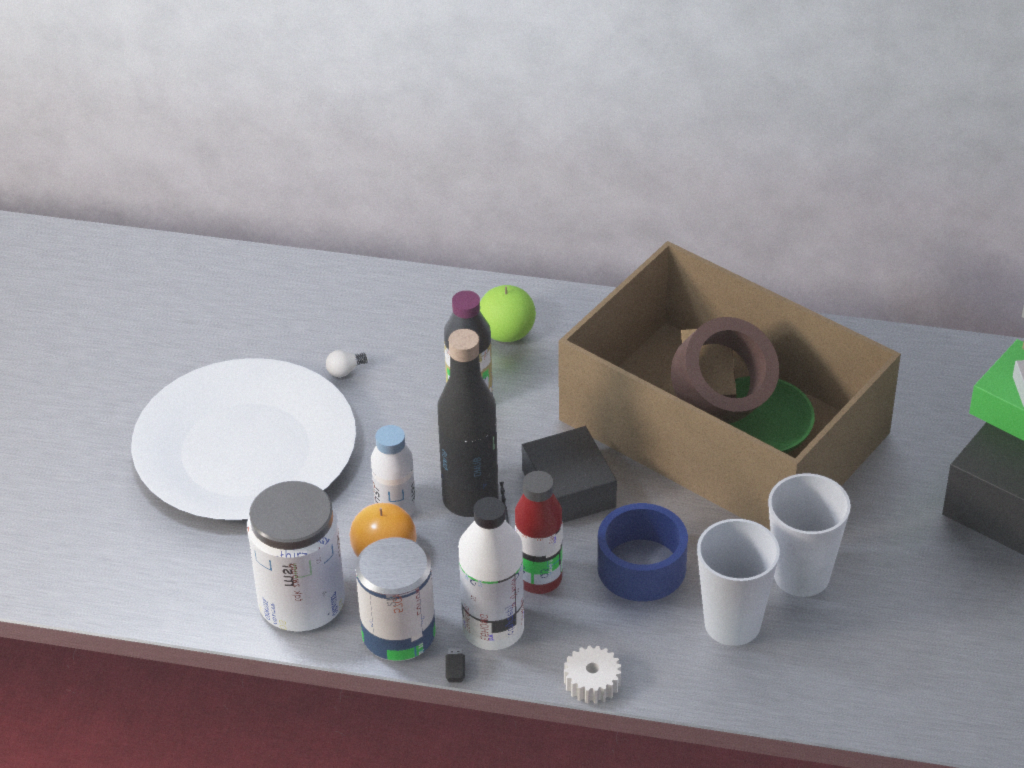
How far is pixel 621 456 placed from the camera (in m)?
2.57

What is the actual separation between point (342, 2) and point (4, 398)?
2.009 feet

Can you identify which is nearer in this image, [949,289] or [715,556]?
[715,556]

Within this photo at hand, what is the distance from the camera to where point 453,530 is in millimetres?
2497

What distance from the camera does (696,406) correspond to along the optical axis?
2.53 m

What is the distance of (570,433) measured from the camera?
2.54 meters

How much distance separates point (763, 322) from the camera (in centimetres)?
260.4

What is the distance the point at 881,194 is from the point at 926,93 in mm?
161

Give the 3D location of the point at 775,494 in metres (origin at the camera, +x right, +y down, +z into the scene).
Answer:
(0.264, 0.111, 2.385)

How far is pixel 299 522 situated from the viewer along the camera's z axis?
91.40 inches

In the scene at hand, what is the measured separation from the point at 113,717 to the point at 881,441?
1111mm

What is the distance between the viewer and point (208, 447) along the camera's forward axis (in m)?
2.58

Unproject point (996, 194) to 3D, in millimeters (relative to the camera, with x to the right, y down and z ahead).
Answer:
(572, -224, 2809)

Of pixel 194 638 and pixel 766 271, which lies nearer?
pixel 194 638

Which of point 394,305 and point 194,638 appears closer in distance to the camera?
point 194,638

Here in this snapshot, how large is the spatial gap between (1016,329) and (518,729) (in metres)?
0.81

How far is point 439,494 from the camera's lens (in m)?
2.53
